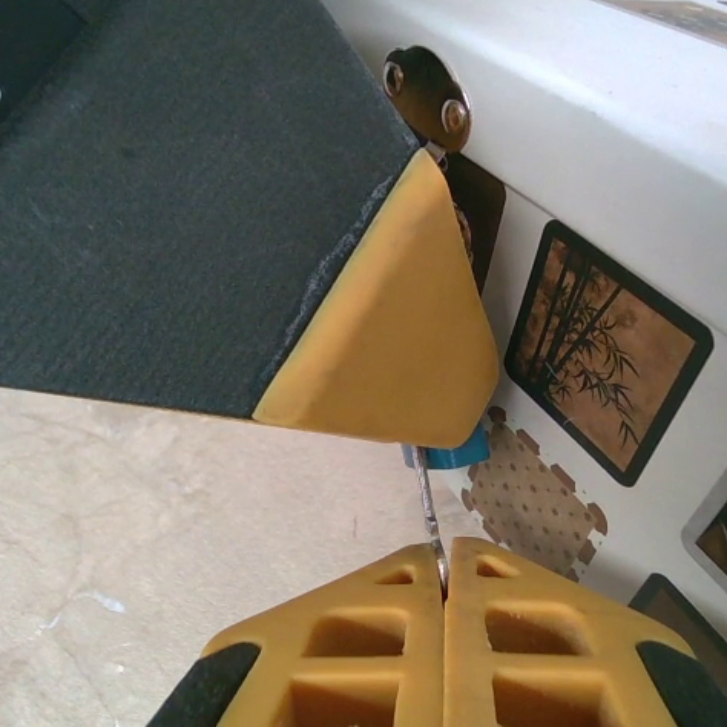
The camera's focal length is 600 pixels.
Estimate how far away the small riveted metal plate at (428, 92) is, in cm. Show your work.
Real span: about 1.8 cm
Opposite edges: (393, 50), (464, 145)
Span in pixels = sqrt((464 - 393)^2 + (145 - 50)^2) = 119 px
Depth = focal length * real span / span in pixels = 600 * 1.8 / 119 = 9.1 cm
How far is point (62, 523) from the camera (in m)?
0.22
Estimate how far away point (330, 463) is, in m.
0.21
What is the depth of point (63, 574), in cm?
20.7
